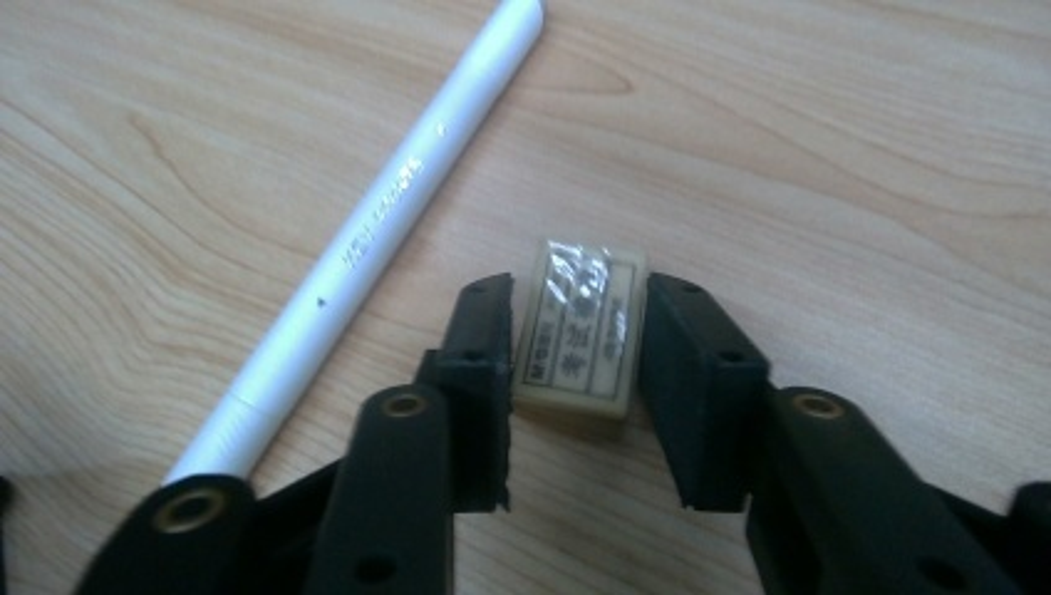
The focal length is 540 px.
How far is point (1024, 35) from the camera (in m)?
0.131
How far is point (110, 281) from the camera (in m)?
0.131
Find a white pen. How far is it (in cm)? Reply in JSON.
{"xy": [241, 425], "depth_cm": 10.5}
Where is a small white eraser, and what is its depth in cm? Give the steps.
Location: (573, 365)
Endpoints: (568, 410), (594, 246)
Apparent size = √((594 - 568)² + (410 - 246)²) = 166 px
Actual size ≈ 2.9 cm
Depth = focal length × actual size / apparent size = 540 × 2.9 / 166 = 9.4 cm
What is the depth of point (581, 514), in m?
0.104
